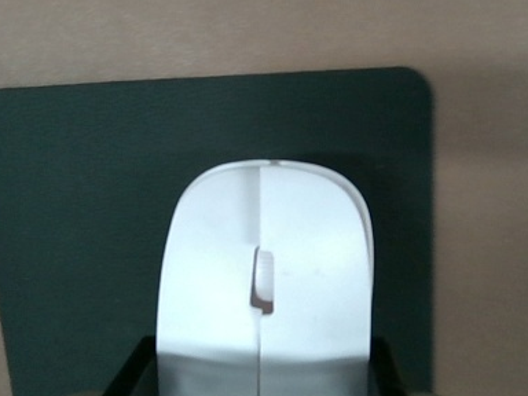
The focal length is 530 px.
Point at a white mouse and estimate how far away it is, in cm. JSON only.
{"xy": [263, 332], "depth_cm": 13.3}
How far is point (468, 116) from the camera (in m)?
0.176
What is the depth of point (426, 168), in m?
0.180
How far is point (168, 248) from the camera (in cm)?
13.4
